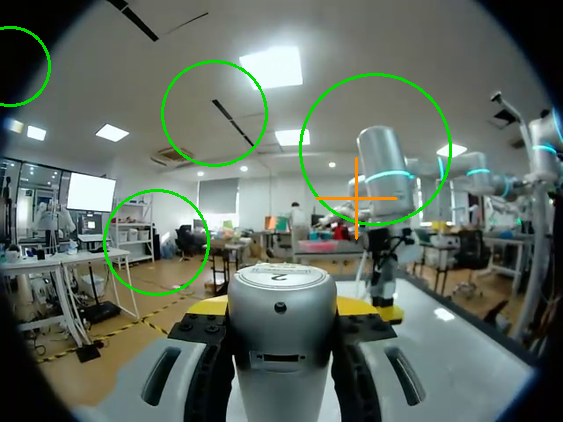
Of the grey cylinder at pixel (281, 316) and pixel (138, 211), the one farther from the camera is pixel (138, 211).
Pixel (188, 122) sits 2.4 m from the camera.
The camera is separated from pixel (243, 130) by 3.0 m.
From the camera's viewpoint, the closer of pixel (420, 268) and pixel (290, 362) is pixel (290, 362).
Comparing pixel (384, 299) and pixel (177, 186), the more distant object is pixel (177, 186).
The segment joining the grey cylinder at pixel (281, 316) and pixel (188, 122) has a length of 3.2 m.
